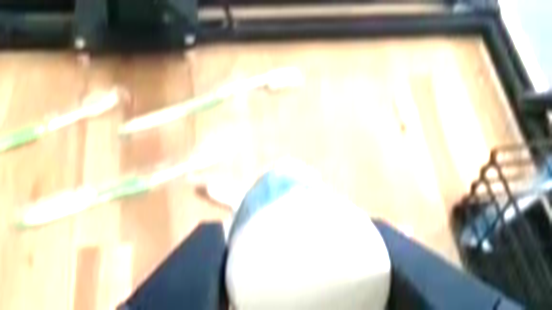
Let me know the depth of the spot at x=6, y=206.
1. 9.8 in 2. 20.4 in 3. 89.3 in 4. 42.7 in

2

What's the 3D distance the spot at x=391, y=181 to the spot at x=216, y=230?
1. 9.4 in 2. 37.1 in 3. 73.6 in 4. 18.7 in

4

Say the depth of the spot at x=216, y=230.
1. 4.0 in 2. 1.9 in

1

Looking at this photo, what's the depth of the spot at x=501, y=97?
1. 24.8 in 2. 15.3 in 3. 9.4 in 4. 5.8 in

1

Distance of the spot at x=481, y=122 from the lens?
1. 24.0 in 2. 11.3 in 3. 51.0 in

1

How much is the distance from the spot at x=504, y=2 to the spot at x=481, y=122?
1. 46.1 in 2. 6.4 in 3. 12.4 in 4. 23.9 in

2

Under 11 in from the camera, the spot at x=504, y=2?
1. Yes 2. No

2

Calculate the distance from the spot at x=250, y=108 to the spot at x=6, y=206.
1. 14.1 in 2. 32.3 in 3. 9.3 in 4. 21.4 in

3

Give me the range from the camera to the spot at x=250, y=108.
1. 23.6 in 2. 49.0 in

1

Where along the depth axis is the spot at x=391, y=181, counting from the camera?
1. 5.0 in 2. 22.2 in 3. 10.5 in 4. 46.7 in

2

